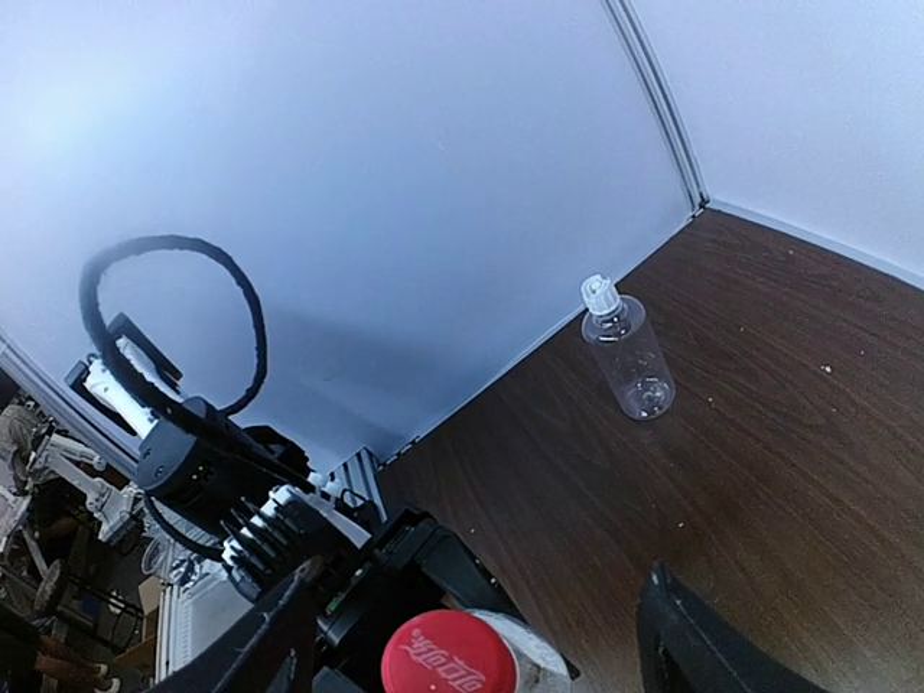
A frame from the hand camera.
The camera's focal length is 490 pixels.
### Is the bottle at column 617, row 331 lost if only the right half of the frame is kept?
No

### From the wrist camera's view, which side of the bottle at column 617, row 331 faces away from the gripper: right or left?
Right

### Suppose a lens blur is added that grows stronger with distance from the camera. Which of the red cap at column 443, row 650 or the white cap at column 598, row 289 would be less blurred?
The red cap

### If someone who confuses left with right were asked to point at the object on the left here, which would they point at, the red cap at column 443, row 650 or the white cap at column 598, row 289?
The white cap

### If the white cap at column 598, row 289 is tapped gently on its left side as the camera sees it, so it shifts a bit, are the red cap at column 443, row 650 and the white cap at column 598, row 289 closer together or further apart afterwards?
Further apart

